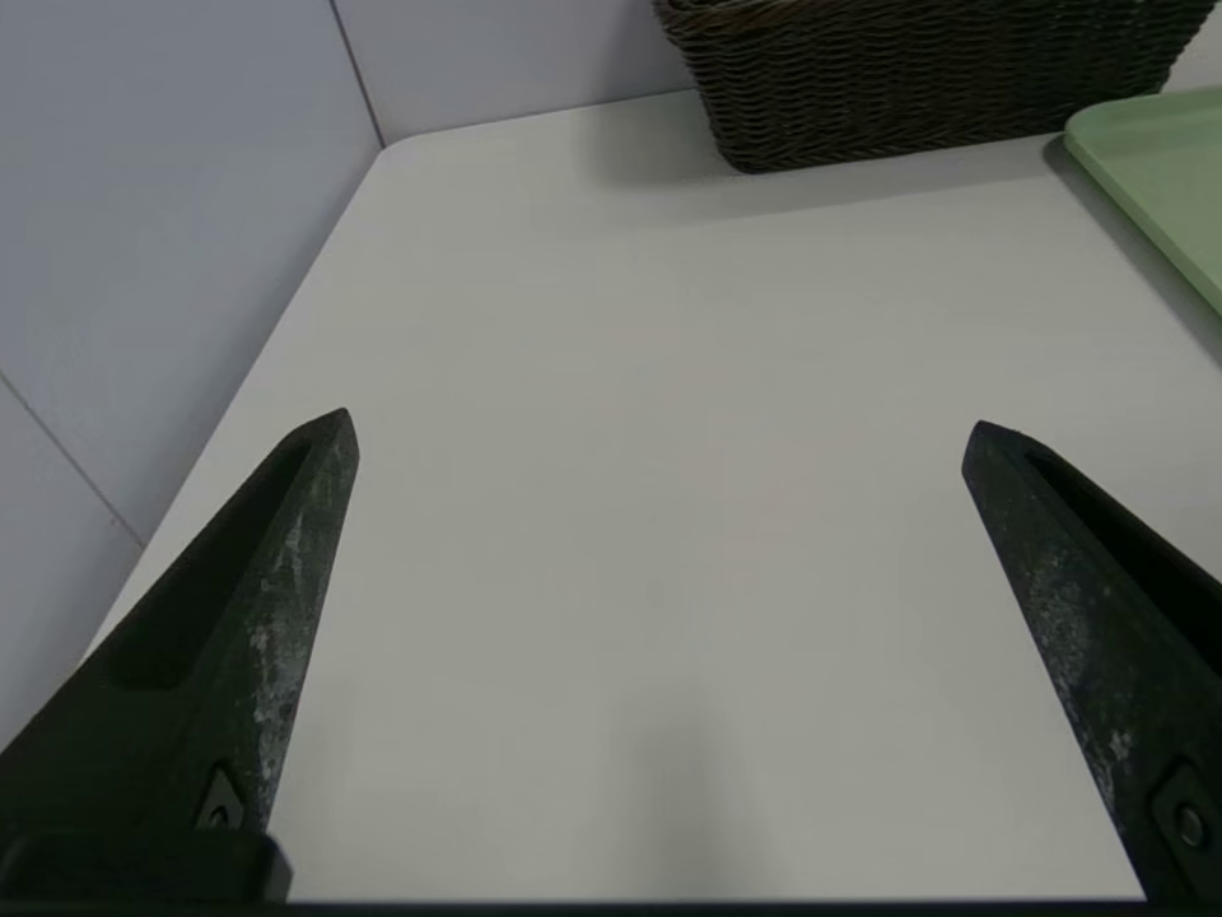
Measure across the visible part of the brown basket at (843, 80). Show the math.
True size ≈ 24.2 cm
Edge pixels: (699, 85), (1160, 85)
Size in the image = 1160 - 699 = 461 px
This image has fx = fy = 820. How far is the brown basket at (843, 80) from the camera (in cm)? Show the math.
Distance from the camera = focal length * true size / size in the image = 820 * 24.2 / 461 = 43.0 cm
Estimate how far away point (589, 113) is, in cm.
59.9
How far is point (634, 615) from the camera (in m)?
0.262
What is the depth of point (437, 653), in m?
0.266
